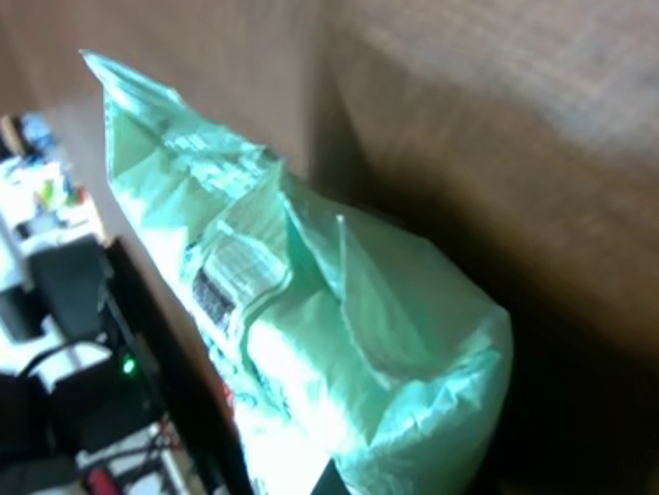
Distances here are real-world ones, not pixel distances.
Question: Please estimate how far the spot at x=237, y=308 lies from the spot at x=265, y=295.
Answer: 0.6 cm.

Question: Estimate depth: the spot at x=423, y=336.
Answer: 6.4 cm.

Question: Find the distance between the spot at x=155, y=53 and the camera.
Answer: 17.6 cm.

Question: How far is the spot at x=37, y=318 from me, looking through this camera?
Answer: 252.2 cm.

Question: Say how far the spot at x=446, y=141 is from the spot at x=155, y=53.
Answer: 13.2 cm.

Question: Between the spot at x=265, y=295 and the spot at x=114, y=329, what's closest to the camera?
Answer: The spot at x=265, y=295.

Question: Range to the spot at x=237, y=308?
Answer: 8.3 cm.

